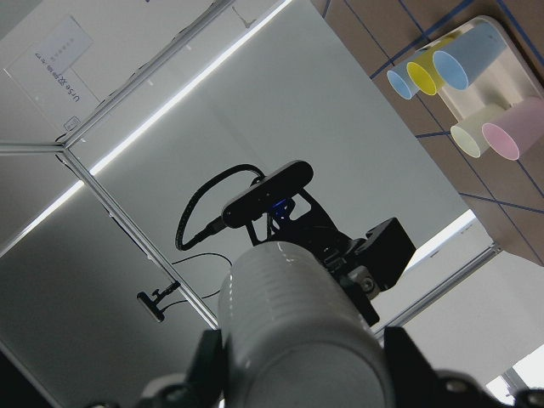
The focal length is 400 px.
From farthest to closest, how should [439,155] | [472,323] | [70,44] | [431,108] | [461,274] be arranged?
[472,323], [70,44], [461,274], [439,155], [431,108]

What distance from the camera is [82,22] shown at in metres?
2.333

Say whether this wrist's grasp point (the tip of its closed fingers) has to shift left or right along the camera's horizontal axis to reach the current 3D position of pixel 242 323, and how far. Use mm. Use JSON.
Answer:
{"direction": "left", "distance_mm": 23}

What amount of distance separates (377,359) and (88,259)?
2.696 metres

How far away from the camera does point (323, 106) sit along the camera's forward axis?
7.864ft

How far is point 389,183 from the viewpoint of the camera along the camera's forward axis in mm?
2465

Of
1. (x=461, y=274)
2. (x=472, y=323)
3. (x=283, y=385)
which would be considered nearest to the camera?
(x=283, y=385)

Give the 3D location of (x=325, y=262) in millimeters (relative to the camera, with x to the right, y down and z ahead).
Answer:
(36, 40, 272)

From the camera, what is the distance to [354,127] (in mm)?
2415

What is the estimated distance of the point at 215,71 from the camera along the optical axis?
2.366 m

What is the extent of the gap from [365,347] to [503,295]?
2.802 meters

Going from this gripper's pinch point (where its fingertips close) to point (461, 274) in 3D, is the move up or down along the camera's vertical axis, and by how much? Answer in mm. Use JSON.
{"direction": "down", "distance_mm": 178}

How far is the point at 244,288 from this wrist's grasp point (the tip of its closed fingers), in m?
0.033

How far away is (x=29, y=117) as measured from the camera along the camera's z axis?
240.5 centimetres

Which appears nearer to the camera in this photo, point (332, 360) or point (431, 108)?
point (332, 360)

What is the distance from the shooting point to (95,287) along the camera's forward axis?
2.540 metres

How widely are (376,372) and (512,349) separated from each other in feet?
9.783

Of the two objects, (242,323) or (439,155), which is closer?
(242,323)

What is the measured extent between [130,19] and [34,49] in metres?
0.605

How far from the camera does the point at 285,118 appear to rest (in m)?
2.407

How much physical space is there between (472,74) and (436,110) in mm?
423

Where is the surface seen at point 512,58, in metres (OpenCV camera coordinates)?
(0.370, -0.226, 0.610)

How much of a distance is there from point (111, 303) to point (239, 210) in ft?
8.271

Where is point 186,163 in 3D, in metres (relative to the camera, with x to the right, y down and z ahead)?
(-0.539, -0.250, 2.446)

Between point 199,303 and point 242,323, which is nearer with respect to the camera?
point 242,323

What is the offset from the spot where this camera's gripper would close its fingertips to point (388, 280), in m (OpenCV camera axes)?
(0.056, -0.013, 0.071)

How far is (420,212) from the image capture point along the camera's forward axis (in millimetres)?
2492
